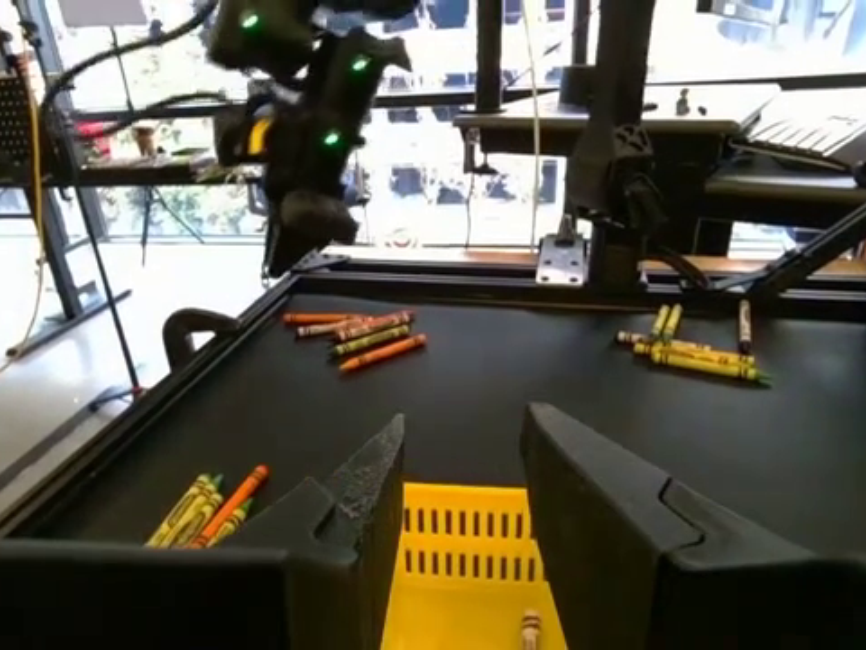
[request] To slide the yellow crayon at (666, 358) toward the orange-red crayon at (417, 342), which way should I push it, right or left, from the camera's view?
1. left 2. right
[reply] 1
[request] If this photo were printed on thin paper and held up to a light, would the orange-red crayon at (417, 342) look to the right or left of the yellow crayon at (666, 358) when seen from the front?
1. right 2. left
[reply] 2
